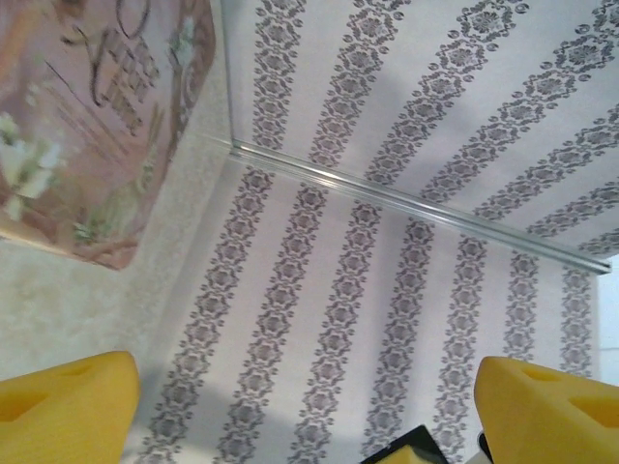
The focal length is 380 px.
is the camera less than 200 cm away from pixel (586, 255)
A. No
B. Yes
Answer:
B
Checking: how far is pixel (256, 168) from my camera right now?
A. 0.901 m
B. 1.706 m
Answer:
A
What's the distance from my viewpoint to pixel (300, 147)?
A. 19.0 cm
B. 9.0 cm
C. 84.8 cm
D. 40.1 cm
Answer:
C
